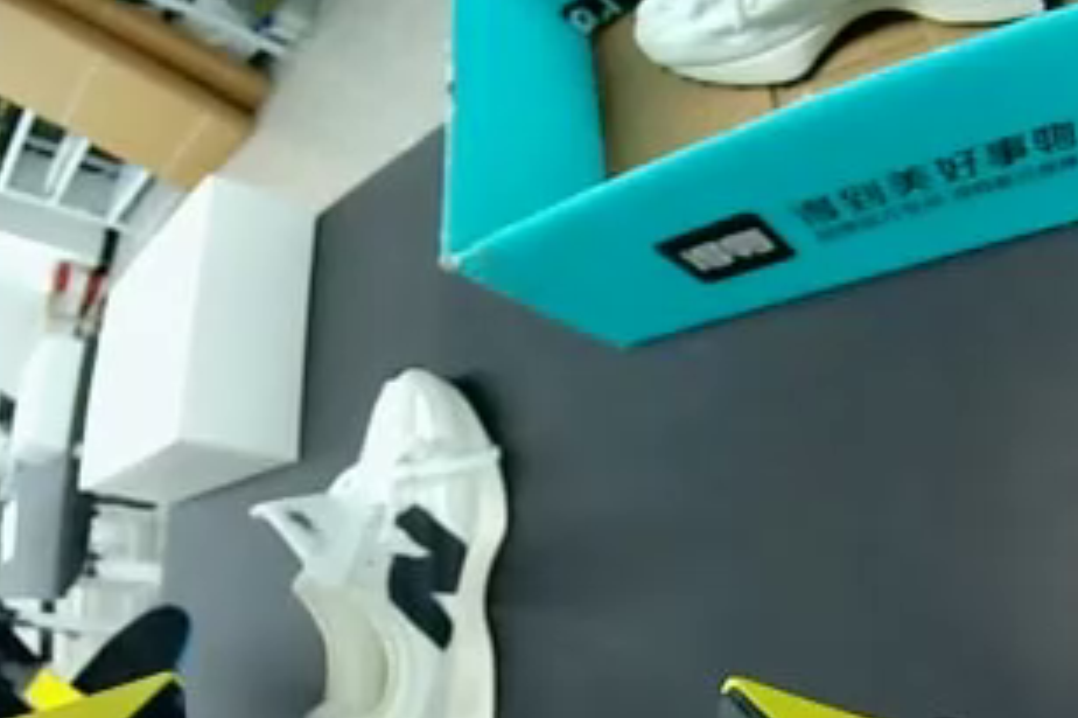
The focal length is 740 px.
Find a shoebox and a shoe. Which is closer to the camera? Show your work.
Shoebox: at (869, 218), depth ~ 29.7 cm
Shoe: at (397, 569), depth ~ 48.9 cm
Depths: 29.7 < 48.9
Closer to the camera: shoebox
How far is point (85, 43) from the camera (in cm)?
274.9
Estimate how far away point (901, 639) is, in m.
0.308
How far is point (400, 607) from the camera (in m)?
0.480
